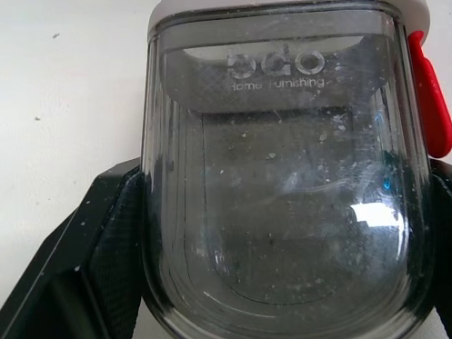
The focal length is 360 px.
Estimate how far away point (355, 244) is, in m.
0.07
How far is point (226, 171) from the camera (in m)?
0.08
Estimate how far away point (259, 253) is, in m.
0.07
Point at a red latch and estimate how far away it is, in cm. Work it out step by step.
Location: (432, 104)
Opposite edges: (414, 32), (445, 155)
Size in pixels = sqrt((445 - 414)**2 + (155 - 32)**2) = 127 px
Physical size ~ 3.2 cm
Depth = focal length * physical size / size in pixels = 360 * 3.2 / 127 = 9.1 cm
